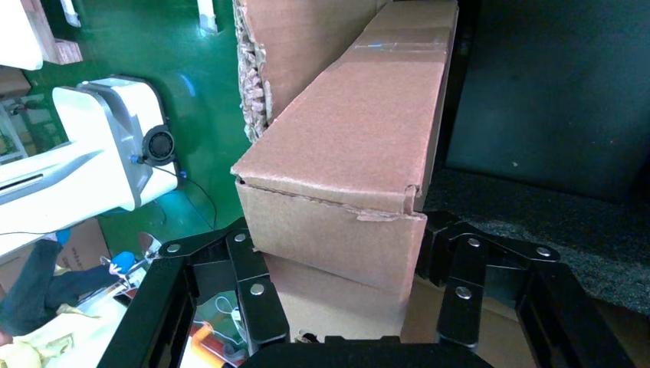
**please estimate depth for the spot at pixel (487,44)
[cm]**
The depth is 30.4 cm.

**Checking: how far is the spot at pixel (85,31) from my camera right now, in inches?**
69.8 in from the camera.

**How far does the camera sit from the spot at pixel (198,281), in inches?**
It's roughly 4.6 in from the lens.

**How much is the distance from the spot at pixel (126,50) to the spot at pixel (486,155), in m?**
Roughly 1.884 m.

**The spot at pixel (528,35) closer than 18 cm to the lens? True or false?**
False.

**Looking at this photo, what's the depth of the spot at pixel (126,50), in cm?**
Its depth is about 167.0 cm.

